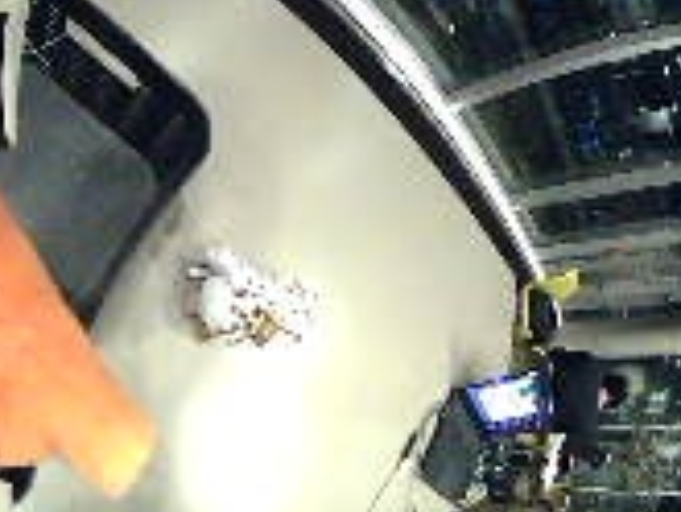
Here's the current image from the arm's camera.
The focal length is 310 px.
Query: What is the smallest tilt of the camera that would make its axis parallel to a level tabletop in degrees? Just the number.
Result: 45
